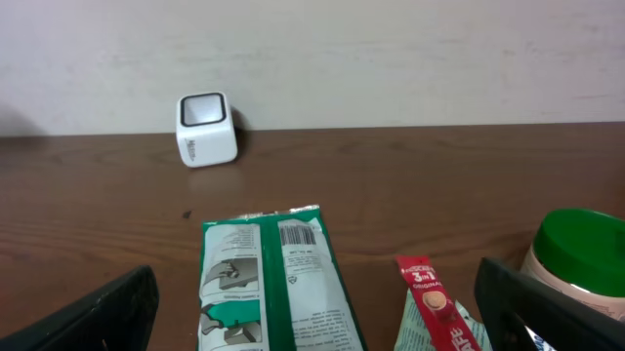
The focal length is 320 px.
- What's the planar correction from the current tool axis to the red coffee sachet?
- 9.0 cm to the right, 11.8 cm down
- Camera view: the green-lidded jar left or right of the gripper?
- Right
- Which way must you shift to be aligned with the white barcode scanner: left or right?
- Left
- What is the depth gap between the gripper fingertips and the red coffee sachet, along the approach direction only?
- 10.7 cm
- Along the line the hand is pointing, how far ahead of the fingertips does the white barcode scanner lie?
- 39.7 cm
